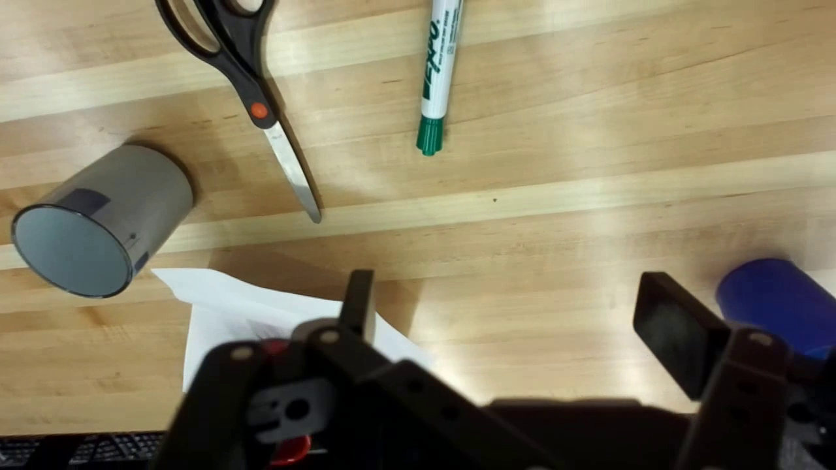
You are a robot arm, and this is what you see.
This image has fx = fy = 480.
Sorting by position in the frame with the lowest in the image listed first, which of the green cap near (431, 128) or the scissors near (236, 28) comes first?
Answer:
the green cap
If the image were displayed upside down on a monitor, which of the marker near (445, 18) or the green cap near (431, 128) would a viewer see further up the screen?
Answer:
the green cap
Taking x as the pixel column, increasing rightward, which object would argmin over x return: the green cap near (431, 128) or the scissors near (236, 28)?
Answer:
the scissors
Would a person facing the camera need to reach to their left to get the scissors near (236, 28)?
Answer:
no
